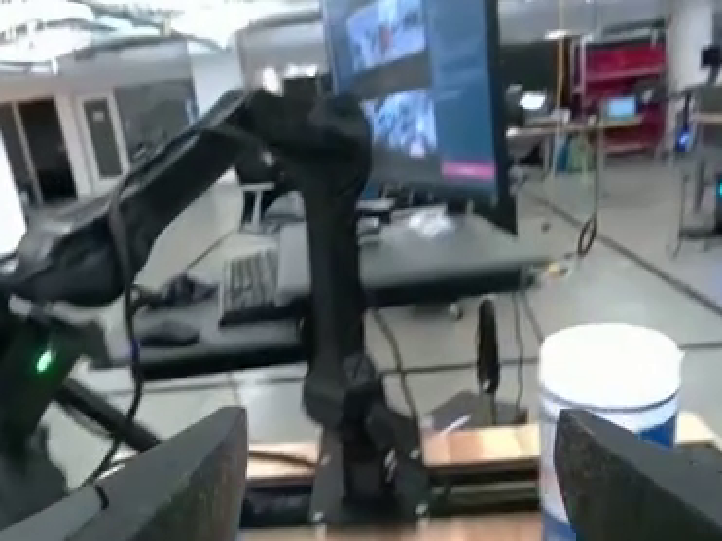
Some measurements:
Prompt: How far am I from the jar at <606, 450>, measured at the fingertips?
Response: About 3.4 cm

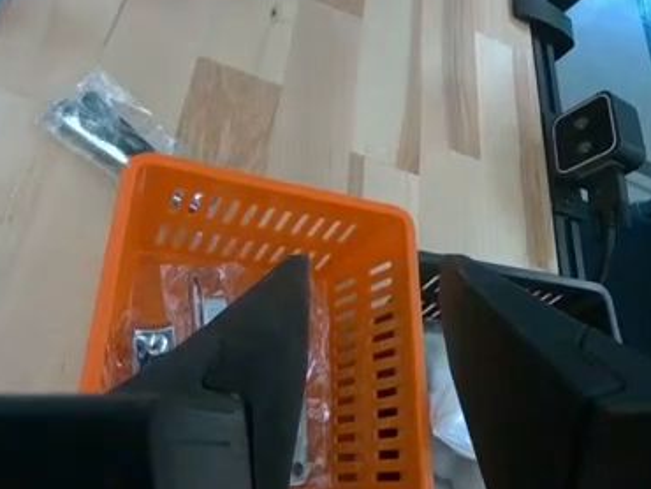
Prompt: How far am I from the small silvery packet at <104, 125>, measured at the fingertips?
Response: About 19.0 cm

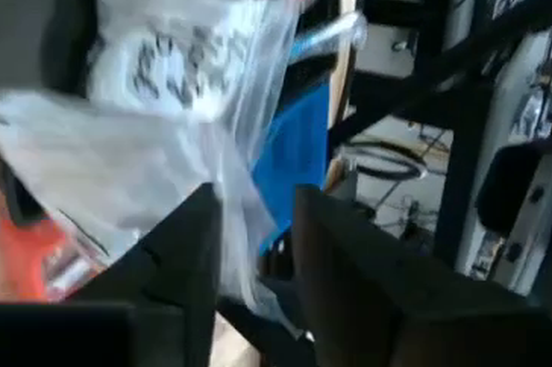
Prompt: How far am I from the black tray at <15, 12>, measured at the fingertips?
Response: About 18.6 cm

